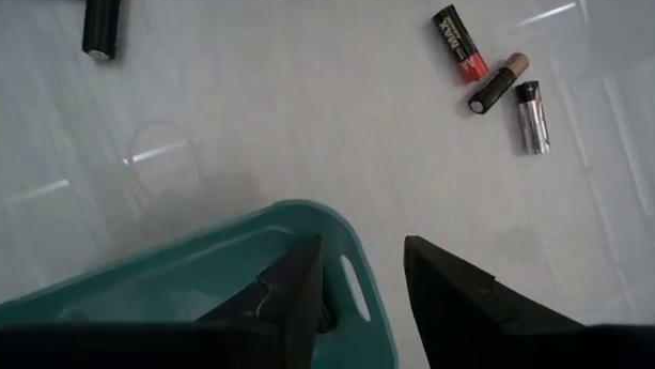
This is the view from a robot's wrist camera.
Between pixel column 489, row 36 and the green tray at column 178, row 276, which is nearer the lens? green tray at column 178, row 276
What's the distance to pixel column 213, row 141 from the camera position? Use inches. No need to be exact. 7
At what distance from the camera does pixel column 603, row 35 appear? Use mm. 257
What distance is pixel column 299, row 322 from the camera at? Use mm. 66
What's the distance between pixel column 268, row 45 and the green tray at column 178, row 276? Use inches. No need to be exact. 5
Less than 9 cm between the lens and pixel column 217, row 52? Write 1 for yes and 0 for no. 0
